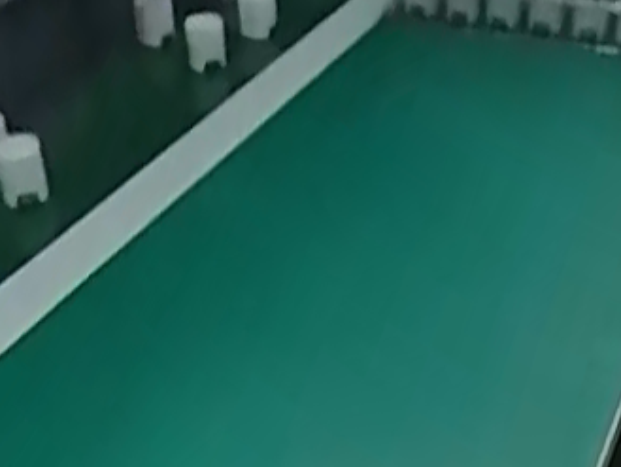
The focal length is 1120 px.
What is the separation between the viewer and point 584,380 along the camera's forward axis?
122.1 cm

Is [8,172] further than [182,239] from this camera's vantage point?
No

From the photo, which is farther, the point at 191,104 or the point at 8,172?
the point at 191,104

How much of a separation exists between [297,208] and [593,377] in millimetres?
443

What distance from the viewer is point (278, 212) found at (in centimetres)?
97.9

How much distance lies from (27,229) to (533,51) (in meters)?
0.461

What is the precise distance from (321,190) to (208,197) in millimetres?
98

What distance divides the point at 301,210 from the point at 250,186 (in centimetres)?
5.0

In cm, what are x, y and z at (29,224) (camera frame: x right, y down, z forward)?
(-17.7, -0.6, 71.9)

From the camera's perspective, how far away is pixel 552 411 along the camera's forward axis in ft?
4.102

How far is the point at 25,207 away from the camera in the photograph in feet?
2.380

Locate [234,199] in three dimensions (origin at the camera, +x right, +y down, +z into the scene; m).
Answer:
(-0.064, -0.029, 0.966)

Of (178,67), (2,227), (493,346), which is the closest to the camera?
(2,227)

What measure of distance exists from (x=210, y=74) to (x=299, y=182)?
0.396ft

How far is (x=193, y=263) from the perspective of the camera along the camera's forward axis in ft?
3.320

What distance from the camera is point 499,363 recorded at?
1.225m

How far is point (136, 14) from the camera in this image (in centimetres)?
94.2

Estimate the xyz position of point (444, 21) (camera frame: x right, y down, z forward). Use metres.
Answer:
(0.114, -0.181, 0.955)

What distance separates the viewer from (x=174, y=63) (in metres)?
0.920

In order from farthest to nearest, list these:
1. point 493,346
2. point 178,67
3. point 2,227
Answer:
point 493,346 → point 178,67 → point 2,227

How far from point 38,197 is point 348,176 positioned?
34.5cm

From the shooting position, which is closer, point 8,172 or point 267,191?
point 8,172

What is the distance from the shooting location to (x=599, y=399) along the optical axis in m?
1.243
